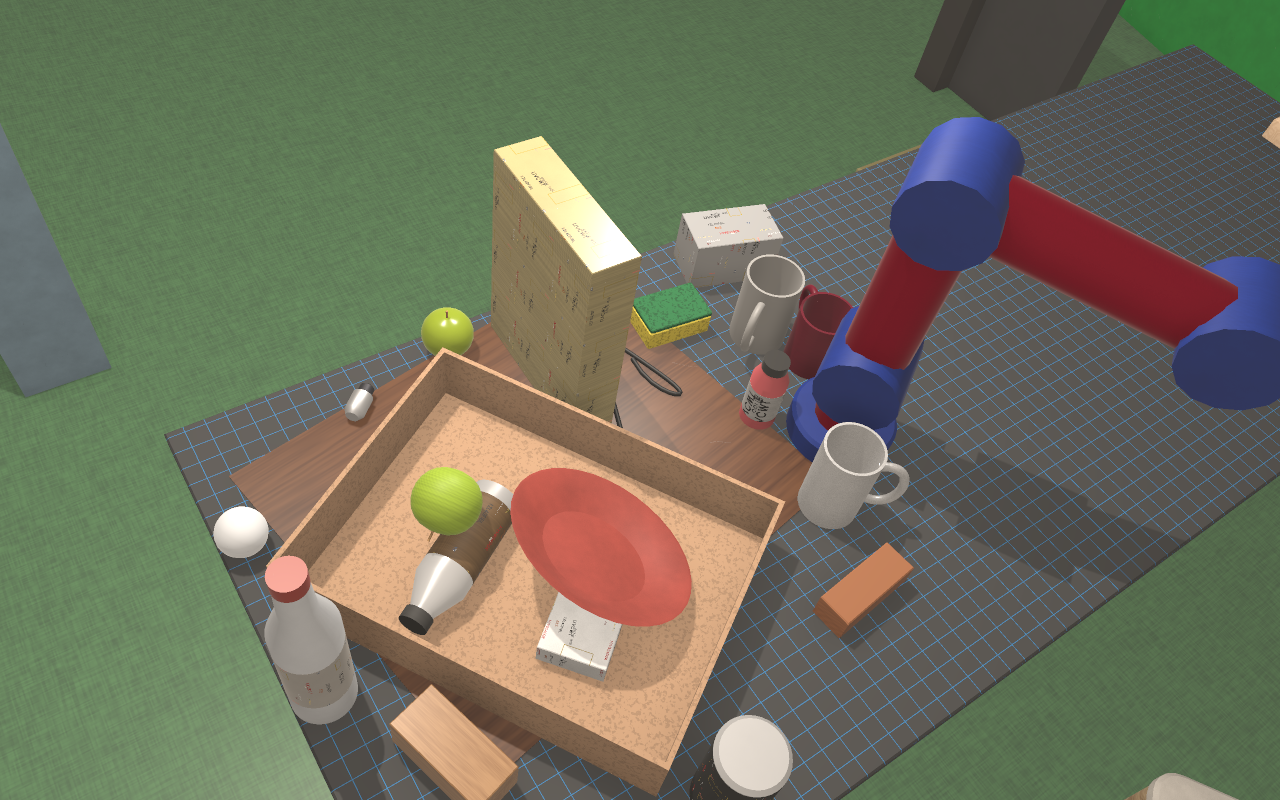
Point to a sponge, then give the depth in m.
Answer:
[670,315], 1.202 m

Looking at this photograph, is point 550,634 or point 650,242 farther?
point 650,242

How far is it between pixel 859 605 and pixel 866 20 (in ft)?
9.795

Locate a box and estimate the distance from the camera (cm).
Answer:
(578, 639), 93.9 cm

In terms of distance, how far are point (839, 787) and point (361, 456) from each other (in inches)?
21.76

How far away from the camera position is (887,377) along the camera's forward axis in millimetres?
1014

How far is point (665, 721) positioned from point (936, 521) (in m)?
0.395

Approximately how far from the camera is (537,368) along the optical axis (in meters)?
1.117

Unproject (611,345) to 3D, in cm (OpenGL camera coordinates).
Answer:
(-2.9, 5.5, -101.3)

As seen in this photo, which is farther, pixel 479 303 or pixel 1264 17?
pixel 1264 17

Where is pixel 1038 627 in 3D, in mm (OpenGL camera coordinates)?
(420, -240, -1049)

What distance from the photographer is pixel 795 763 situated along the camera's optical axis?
927mm

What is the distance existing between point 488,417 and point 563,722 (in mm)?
380

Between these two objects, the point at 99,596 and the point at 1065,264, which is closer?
the point at 1065,264

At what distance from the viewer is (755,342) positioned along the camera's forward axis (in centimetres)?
121.5

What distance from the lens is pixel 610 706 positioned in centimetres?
93.2

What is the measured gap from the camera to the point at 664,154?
2898mm

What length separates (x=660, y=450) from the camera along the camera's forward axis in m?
1.031

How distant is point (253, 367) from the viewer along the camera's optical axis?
2248 mm
